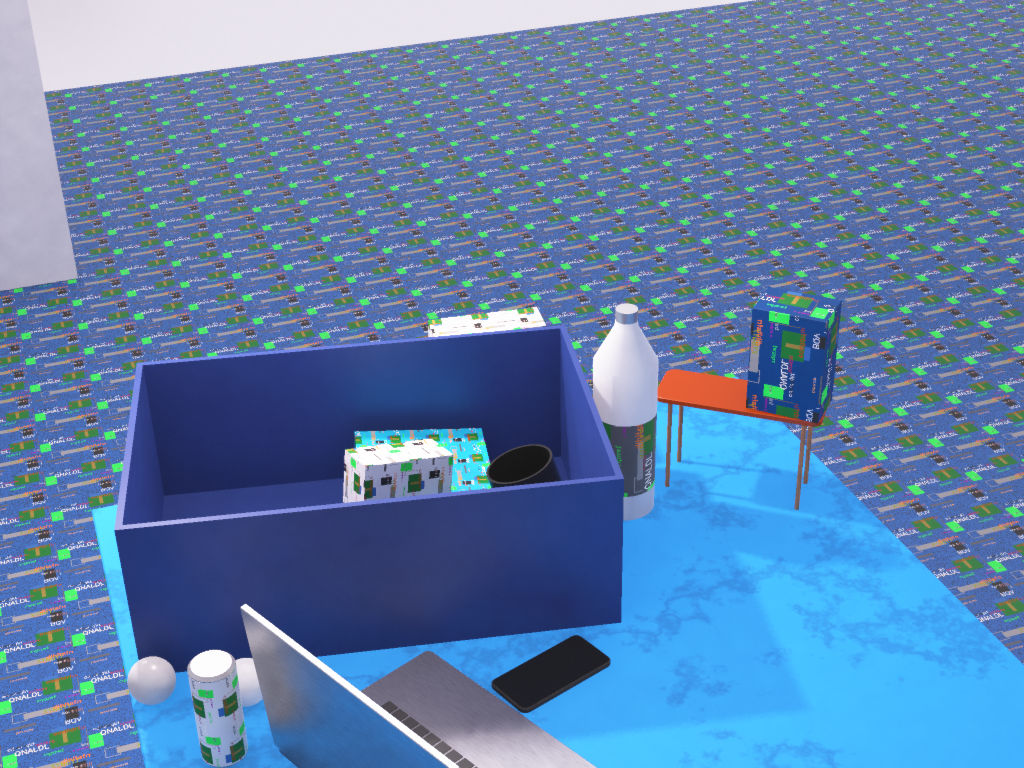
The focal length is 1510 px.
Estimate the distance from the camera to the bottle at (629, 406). approx. 2.03 meters
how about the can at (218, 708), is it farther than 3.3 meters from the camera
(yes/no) no
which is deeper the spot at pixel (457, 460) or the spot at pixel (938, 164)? the spot at pixel (938, 164)
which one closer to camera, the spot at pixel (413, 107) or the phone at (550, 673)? the phone at (550, 673)
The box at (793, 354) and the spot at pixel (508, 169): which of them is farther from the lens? the spot at pixel (508, 169)
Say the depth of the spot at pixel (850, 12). approx. 6.81 meters
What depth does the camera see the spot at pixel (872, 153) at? approx. 5.34 meters
